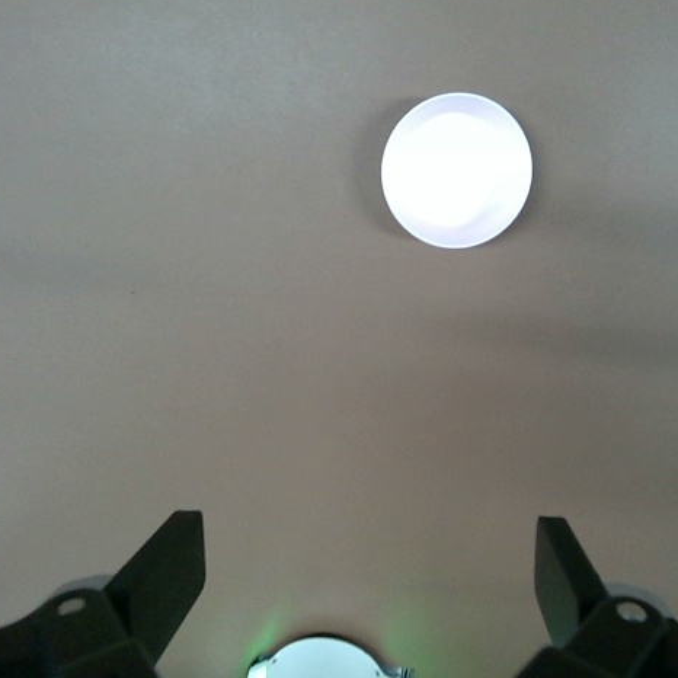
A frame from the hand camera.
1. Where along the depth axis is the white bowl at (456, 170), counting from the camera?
48.2 cm.
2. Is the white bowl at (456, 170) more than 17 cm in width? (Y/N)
N.
